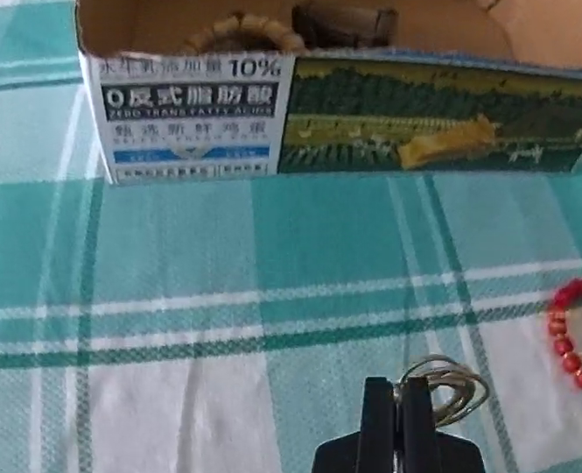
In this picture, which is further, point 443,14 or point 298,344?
point 443,14

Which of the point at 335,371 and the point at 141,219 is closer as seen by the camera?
the point at 335,371

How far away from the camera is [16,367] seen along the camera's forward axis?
207mm

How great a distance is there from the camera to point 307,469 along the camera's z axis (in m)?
0.198

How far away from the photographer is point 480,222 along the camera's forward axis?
27.7cm

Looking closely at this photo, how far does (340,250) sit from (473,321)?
0.236 ft

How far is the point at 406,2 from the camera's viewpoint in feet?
1.273

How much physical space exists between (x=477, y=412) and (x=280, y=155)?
15.2 centimetres

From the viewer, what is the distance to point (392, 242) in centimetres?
26.3

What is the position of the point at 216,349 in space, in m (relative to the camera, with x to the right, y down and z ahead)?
(-0.032, 0.047, 0.223)

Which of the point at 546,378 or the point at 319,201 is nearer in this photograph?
the point at 546,378

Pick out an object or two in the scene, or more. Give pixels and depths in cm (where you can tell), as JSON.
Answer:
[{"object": "silver ring chain", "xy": [452, 392]}, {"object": "checked cloth", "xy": [45, 376], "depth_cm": 20.7}, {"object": "red bead bracelet", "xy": [580, 340]}]

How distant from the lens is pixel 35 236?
243mm

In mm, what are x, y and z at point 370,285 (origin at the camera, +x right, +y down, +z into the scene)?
(37, 23, 248)

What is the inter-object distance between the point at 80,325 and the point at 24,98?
15.7 cm

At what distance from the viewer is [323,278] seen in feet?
0.814

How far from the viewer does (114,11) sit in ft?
0.919

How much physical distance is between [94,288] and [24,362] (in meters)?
0.046
